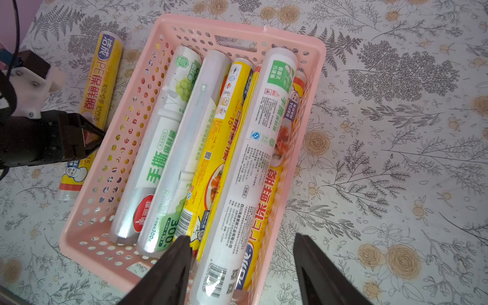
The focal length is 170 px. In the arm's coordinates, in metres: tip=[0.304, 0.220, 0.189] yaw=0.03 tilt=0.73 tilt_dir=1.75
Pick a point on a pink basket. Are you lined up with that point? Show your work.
Pink basket: pixel (288, 175)
Spot straight below the gripper: (255, 220)
Gap right in the picture ≈ 0.040 m
Gap up in the picture ≈ 0.050 m
Picture right, in the arm's axes = (cos(yaw), sin(yaw)) = (cos(0.03), sin(0.03)) = (1.000, 0.030)
Picture up, in the arm's axes = (-sin(yaw), cos(yaw)) = (-0.030, 1.000)
Move = gap right × picture right + gap up × picture up = 0.040 × (1.000, 0.030) + 0.050 × (-0.030, 1.000) = (0.038, 0.051) m
New position = tip + move = (0.304, 0.220) + (0.038, 0.051) = (0.342, 0.271) m
Distance to move = √(0.038² + 0.051²) = 0.064 m
Lined up (within 0.02 m)? 0.064 ≥ 0.02, so no
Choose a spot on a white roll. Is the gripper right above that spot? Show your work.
White roll: pixel (253, 158)
Spot straight below the gripper: (255, 220)
Gap right in the picture ≈ 0.000 m
Gap up in the picture ≈ 0.070 m
Picture right, in the arm's axes = (cos(yaw), sin(yaw)) = (cos(0.03), sin(0.03)) = (1.000, 0.030)
Picture up, in the arm's axes = (-sin(yaw), cos(yaw)) = (-0.030, 1.000)
Move = gap right × picture right + gap up × picture up = 0.000 × (1.000, 0.030) + 0.070 × (-0.030, 1.000) = (-0.002, 0.070) m
New position = tip + move = (0.304, 0.220) + (-0.002, 0.070) = (0.302, 0.290) m
Distance to move = √((-0.002)² + 0.070²) = 0.070 m
Lined up (within 0.02 m)? 0.070 ≥ 0.02, so no
